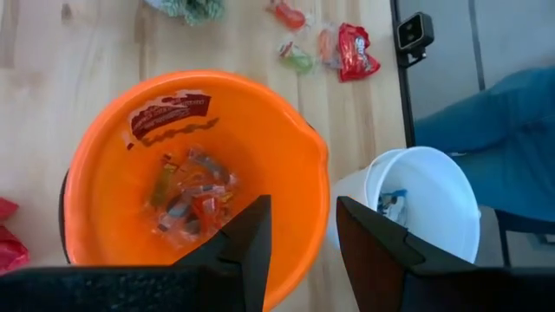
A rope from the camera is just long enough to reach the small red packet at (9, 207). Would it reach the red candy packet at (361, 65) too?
no
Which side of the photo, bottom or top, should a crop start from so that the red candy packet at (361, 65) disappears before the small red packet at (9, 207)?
top
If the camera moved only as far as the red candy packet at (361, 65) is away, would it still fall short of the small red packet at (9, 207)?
no
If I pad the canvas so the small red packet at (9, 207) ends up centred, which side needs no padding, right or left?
right
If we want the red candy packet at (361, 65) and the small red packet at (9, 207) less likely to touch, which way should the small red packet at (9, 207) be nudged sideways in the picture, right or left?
left
